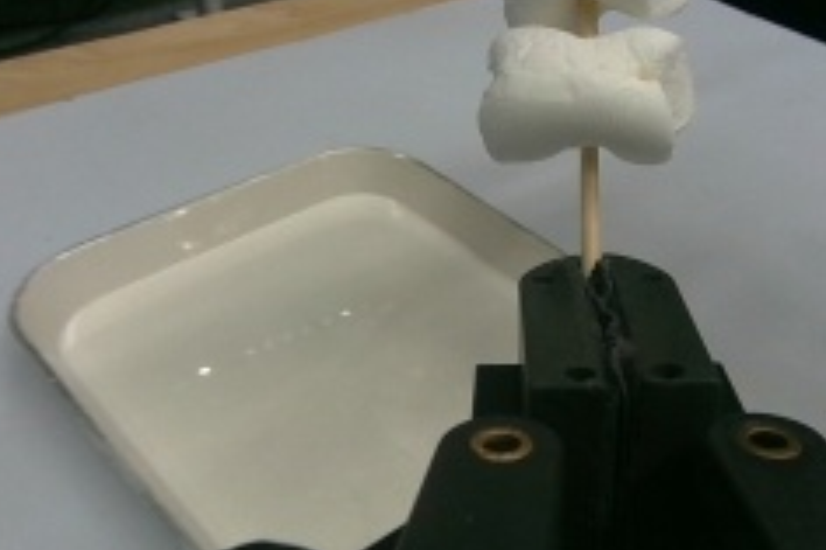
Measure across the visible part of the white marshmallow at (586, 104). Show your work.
Real span ≈ 1.4 cm
Opposite edges: (586, 40), (586, 145)
Span in pixels = 145 − 40 = 105 px
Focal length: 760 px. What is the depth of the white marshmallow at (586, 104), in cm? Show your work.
Depth = focal length × real span ÷ span in pixels = 760 × 1.4 ÷ 105 = 10.1 cm
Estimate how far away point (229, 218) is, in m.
0.276
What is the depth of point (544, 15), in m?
0.107
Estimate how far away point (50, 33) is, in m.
1.670
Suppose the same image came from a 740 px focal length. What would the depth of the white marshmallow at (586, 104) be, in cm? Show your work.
Depth = focal length × real span ÷ span in pixels = 740 × 1.4 ÷ 105 = 9.9 cm
